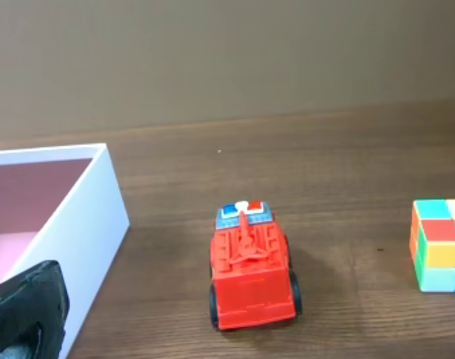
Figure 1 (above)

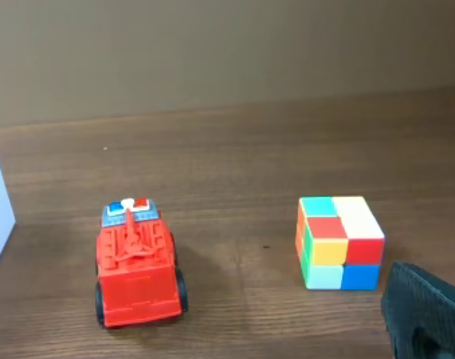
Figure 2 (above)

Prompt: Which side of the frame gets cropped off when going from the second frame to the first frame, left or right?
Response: right

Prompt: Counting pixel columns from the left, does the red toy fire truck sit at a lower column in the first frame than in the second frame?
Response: no

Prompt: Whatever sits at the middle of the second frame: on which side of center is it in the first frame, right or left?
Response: right

